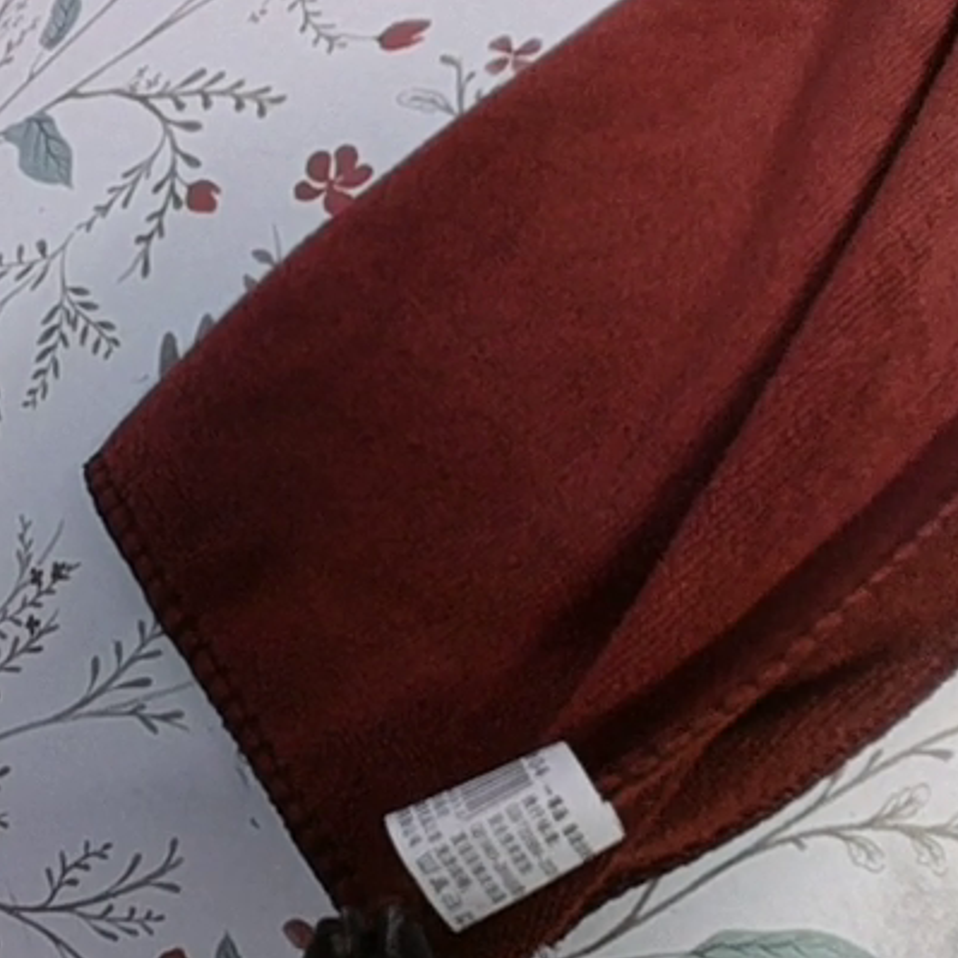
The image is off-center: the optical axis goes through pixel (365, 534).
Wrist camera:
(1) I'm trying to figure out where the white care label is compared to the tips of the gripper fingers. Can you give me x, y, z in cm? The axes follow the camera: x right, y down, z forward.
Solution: [1.6, -1.3, 0.3]
